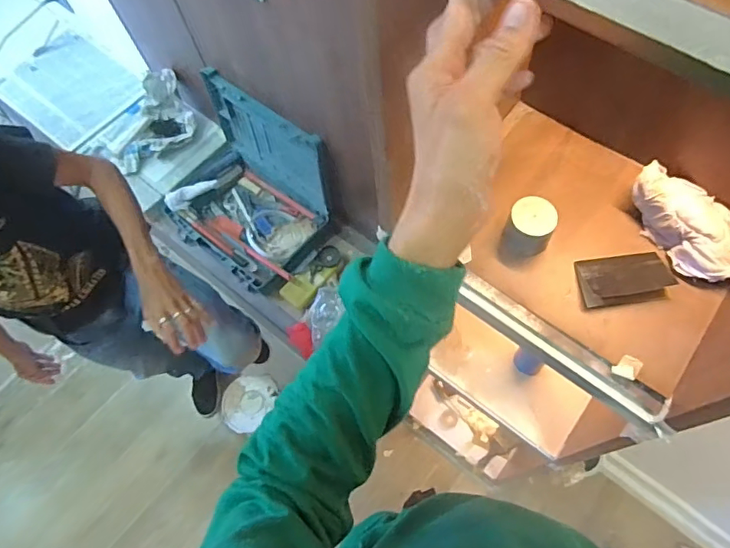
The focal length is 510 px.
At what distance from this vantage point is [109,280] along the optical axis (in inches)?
51.05

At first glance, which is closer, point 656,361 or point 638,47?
point 638,47

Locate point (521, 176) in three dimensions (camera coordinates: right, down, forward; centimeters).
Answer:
(24.6, -15.3, 78.6)

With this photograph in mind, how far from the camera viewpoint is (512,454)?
1831mm

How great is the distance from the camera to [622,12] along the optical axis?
10.16 inches

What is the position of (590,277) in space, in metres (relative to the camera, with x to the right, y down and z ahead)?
(0.300, 0.004, 0.660)

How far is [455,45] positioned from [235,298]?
1.634m

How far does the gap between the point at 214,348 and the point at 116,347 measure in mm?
432

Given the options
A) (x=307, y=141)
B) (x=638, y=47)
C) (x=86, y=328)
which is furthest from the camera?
(x=307, y=141)

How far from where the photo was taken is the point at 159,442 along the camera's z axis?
2160 mm

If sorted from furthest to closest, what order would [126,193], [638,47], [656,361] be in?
[126,193], [656,361], [638,47]

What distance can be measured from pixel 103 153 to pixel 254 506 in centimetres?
198.4

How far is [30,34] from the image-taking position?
2.288m

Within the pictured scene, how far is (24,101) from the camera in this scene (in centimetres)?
210.9

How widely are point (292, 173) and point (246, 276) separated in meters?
0.383

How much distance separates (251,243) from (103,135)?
31.11 inches

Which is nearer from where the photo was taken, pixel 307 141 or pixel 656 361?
pixel 656 361

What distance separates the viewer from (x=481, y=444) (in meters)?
1.859

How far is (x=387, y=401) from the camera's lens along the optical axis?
360mm

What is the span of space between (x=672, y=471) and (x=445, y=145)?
191.3cm

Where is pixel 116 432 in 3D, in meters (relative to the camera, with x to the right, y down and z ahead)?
(-1.028, 0.658, 2.204)

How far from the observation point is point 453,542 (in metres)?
0.453

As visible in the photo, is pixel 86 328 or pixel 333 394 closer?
pixel 333 394
